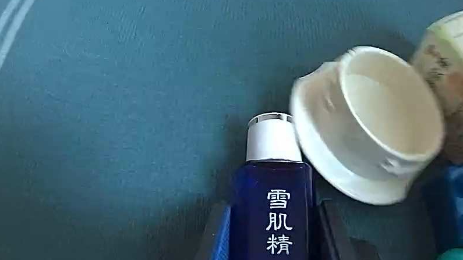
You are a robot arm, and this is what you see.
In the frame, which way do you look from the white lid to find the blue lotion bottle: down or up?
Down.
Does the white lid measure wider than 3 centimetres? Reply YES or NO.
NO.
